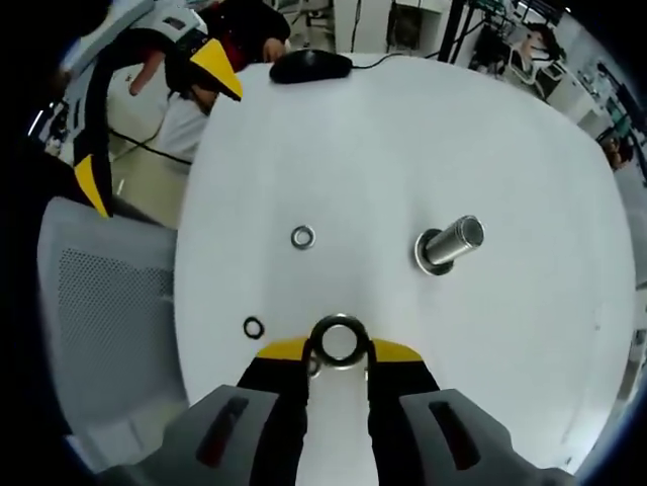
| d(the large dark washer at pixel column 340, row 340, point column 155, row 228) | 211 millimetres |
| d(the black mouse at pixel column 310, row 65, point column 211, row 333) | 319 millimetres |
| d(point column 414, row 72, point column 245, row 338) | 387 millimetres |
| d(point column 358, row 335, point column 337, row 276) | 50 millimetres |
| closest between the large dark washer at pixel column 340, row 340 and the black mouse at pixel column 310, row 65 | the large dark washer |
